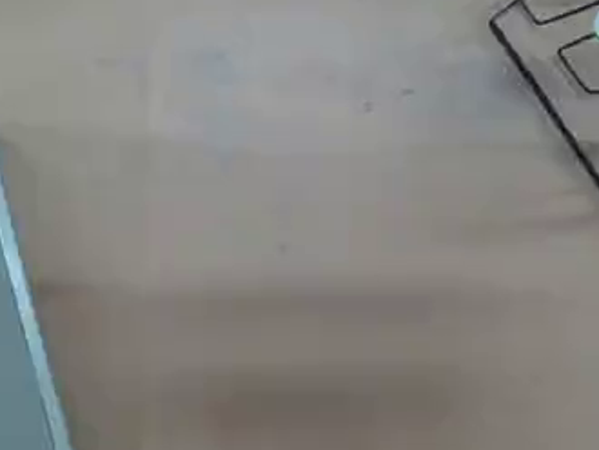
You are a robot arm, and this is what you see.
Range to the spot at x=434, y=9?
57.3 cm.
Looking at this photo, what's the depth of the spot at x=305, y=84?
Maybe 57.7 cm.
What's the depth of the spot at x=48, y=176 in this frame?
It's 57.9 cm away.
Quick one: depth of the spot at x=423, y=57?
Looks like 57.7 cm.
what is distance of the spot at x=298, y=151 to the camera
Around 58.1 cm.
How far off is the spot at x=365, y=184 from whoever took this picture?
58.5 cm.
Is the camera more than 46 cm away from the spot at x=51, y=156?
Yes.
